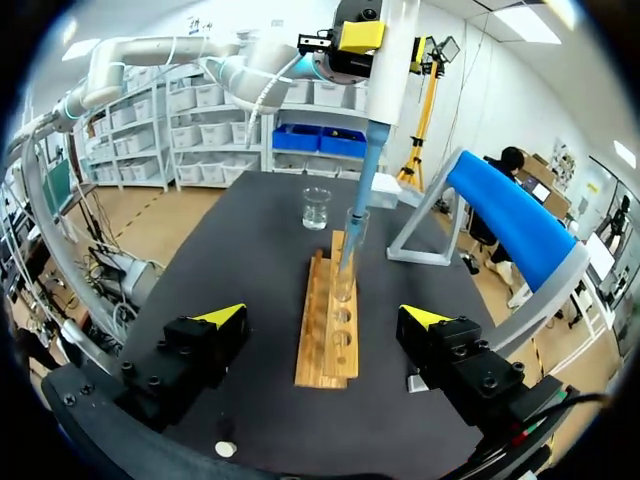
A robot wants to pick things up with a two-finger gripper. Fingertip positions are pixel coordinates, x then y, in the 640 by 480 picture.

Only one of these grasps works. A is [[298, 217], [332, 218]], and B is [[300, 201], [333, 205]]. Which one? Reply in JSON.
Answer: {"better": "B", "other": "slips"}

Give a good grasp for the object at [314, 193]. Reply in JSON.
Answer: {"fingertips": [[298, 204], [333, 208]]}

